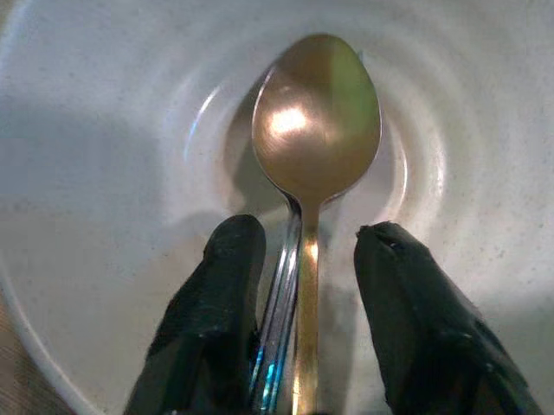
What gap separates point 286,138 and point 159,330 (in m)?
0.080

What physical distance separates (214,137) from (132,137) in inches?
1.11

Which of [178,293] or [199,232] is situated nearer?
[178,293]

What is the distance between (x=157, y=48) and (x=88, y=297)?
0.268ft

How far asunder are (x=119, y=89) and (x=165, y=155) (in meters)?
0.026

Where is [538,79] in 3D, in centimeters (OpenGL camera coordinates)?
(7.9, 4.0, -10.6)

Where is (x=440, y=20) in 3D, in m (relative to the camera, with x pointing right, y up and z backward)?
(0.052, 0.061, -0.112)

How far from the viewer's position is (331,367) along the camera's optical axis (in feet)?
0.347

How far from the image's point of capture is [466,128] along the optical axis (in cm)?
11.9

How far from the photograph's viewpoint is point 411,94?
4.83 inches

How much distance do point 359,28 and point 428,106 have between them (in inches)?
1.41

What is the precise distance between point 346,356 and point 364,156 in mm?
67

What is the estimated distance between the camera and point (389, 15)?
0.380 feet

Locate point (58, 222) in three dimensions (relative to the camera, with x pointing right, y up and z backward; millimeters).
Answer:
(-64, -4, -103)

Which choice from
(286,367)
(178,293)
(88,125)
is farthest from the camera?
(88,125)

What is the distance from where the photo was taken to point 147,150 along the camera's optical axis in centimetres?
12.4

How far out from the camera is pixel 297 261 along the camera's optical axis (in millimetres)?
108

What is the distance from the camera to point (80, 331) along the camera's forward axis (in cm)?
9.4

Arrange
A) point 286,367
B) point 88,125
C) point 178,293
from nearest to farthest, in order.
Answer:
point 178,293
point 286,367
point 88,125

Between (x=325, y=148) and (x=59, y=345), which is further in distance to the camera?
(x=325, y=148)

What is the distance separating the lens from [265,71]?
0.129 meters

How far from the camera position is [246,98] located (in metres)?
0.129

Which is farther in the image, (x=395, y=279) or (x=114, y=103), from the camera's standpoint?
(x=114, y=103)
